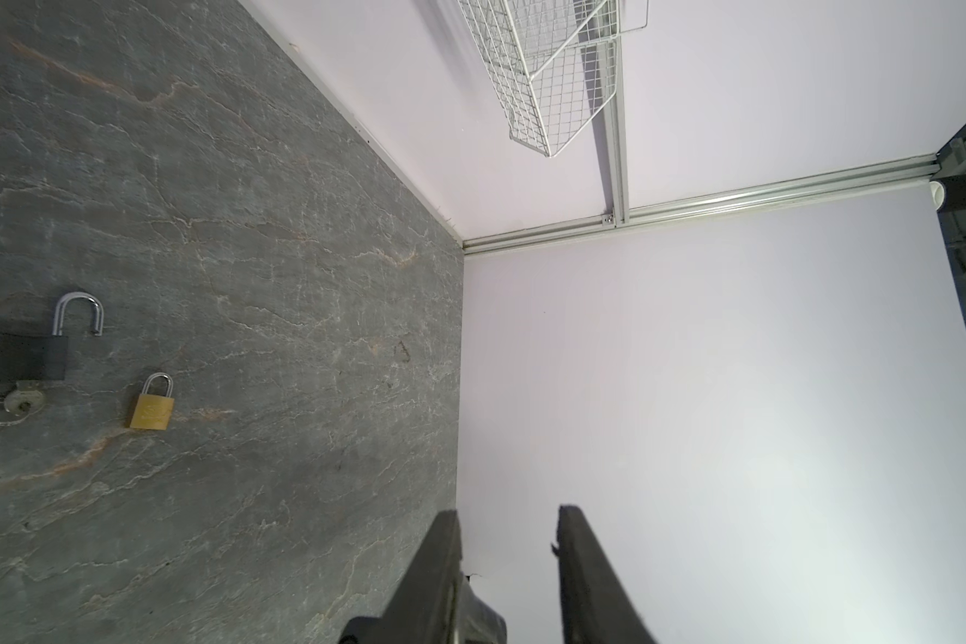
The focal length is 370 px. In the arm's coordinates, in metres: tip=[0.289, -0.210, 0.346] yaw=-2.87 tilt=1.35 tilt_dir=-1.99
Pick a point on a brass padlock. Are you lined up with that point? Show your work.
Brass padlock: pixel (152, 410)
Where the gripper would land, going straight down: left of the picture
Error right in the picture ≈ 0.089 m
Error up in the picture ≈ 0.062 m
Picture right, in the arm's axes = (cos(yaw), sin(yaw)) = (cos(-2.87), sin(-2.87)) = (-0.963, -0.268)
Picture up, in the arm's axes = (-sin(yaw), cos(yaw)) = (0.268, -0.963)
Move = error right × picture right + error up × picture up = 0.089 × (-0.963, -0.268) + 0.062 × (0.268, -0.963) = (-0.069, -0.084) m
Goal = tip + move = (0.289, -0.210) + (-0.069, -0.084) = (0.220, -0.294) m
Length of the move = √((-0.069)² + (-0.084)²) = 0.109 m
Lined up (within 0.02 m)? 0.109 ≥ 0.02, so no
